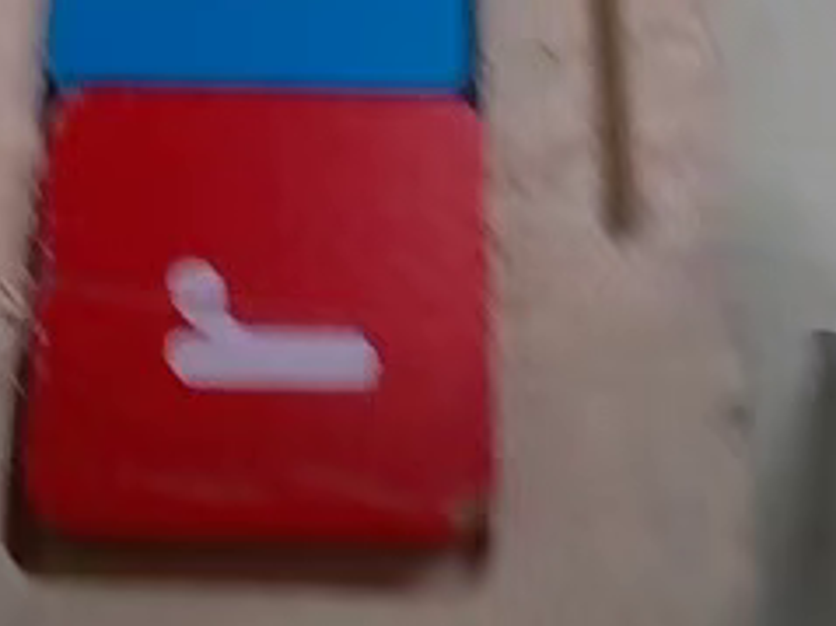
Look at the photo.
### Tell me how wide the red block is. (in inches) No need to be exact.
1

